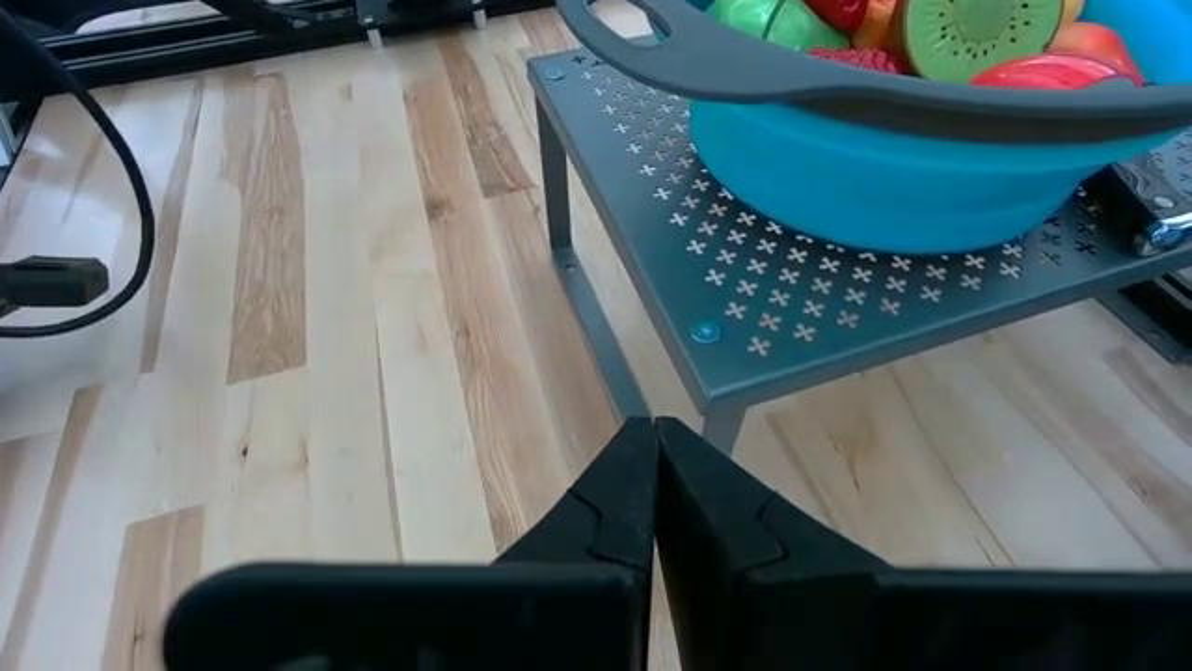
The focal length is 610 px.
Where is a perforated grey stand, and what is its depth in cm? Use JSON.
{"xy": [785, 310], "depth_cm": 20.0}
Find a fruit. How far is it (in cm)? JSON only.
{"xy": [1053, 71], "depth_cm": 16.5}
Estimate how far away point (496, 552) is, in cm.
29.2
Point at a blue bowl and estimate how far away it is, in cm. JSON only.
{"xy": [883, 189], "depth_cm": 16.8}
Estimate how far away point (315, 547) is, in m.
0.295
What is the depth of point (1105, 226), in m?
0.218
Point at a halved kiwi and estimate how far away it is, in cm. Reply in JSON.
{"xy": [965, 36], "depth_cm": 18.9}
